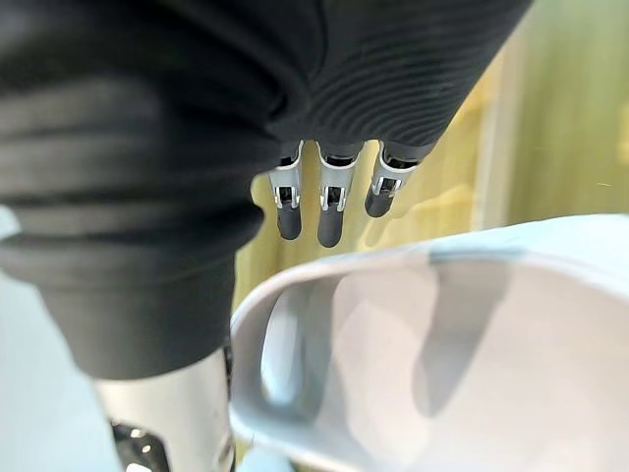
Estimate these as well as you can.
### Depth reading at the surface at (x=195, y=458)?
6.1 cm

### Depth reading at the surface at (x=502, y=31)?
5.1 cm

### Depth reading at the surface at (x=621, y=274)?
9.6 cm

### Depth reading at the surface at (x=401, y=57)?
5.1 cm

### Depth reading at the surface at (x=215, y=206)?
5.1 cm

